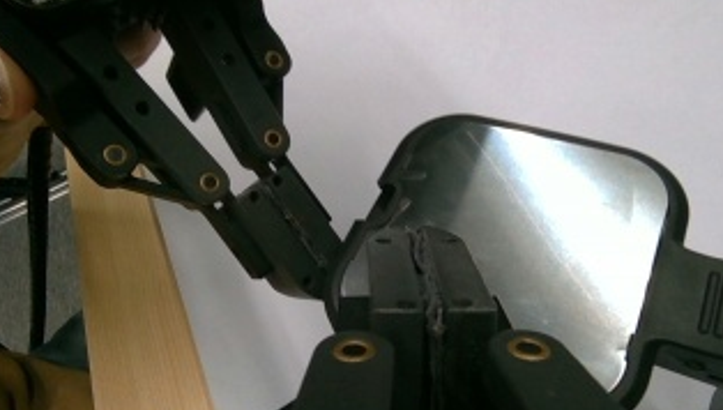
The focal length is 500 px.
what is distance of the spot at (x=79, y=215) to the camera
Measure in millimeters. Around 288 millimeters.
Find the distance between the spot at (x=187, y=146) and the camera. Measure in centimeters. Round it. Around 13 centimeters.
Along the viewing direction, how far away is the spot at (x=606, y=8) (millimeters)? Around 286 millimeters.
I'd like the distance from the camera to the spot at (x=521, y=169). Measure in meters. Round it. Around 0.11 meters.
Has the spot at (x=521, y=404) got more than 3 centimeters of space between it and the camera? Yes.
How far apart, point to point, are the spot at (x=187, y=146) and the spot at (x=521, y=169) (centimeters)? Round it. Around 8 centimeters.
